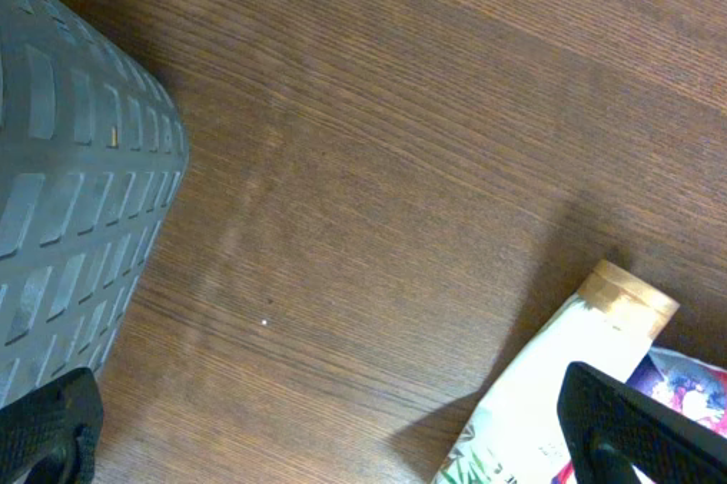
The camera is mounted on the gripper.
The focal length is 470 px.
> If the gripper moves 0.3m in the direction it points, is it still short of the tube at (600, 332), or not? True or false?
false
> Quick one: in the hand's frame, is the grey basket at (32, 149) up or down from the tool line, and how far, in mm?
up 36mm
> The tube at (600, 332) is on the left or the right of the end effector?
right
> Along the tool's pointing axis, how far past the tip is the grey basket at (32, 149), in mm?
50mm
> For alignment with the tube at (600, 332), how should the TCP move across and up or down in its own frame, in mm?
right 156mm; down 101mm
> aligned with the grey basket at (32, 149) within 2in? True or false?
false
